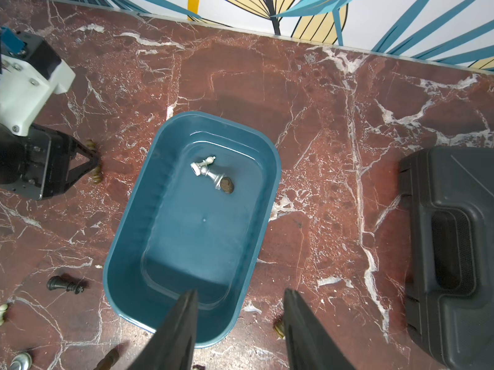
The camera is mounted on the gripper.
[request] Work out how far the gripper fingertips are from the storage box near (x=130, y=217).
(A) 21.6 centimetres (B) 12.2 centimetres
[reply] (A)
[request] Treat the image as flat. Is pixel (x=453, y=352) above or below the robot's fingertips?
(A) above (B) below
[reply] (B)
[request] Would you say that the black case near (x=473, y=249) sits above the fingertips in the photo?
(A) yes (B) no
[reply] (A)
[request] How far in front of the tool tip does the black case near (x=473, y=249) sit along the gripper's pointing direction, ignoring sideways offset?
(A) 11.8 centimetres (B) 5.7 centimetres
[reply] (A)
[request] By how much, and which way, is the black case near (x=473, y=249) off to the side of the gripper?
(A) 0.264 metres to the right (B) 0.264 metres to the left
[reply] (A)
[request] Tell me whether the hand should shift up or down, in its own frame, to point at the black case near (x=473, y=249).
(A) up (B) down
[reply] (B)
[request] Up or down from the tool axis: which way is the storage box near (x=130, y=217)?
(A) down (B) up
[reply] (A)
